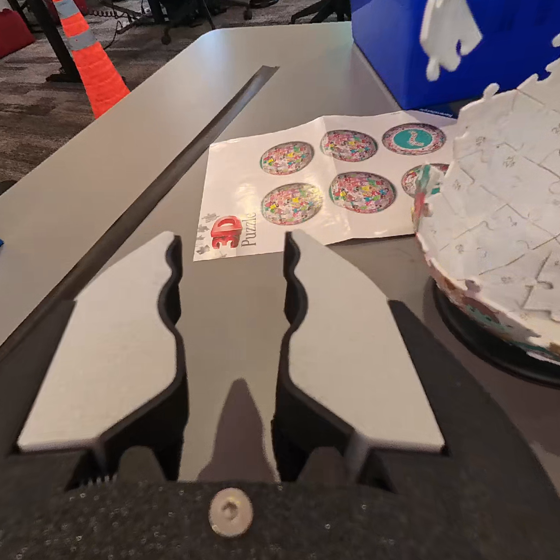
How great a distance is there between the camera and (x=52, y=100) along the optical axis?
2.159 metres

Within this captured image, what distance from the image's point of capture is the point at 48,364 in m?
0.071

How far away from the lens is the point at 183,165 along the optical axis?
0.315 m

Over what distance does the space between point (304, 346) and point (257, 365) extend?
0.115m

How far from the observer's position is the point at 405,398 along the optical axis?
7.3 cm

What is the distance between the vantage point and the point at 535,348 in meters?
0.137

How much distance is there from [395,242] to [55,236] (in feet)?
0.847

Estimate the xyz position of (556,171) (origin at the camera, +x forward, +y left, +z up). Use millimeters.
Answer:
(185, -127, 52)

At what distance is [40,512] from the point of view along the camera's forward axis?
47 mm

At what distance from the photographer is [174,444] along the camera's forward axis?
169 millimetres

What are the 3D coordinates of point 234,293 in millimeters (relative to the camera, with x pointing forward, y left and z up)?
(221, 30, -8)

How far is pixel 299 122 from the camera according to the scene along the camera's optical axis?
0.335 meters

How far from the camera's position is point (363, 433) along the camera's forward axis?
66 mm

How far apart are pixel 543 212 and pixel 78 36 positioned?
70.87 inches

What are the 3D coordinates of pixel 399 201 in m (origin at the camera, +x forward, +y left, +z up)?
(0.252, -0.077, 0.054)

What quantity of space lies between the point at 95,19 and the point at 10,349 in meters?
4.434
